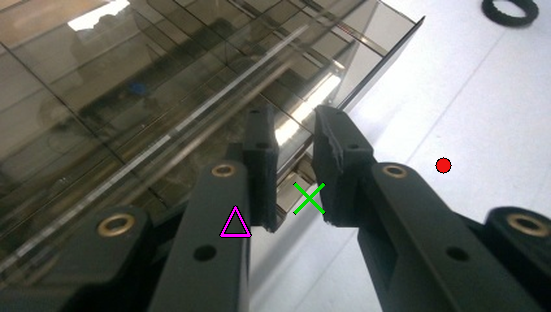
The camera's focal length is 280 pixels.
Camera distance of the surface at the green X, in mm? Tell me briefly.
Depth: 201 mm.
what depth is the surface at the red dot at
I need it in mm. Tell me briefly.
I'd say 222 mm.
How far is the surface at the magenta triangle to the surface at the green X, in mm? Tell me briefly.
They're about 144 mm apart.
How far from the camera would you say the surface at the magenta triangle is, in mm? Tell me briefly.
Close to 62 mm.
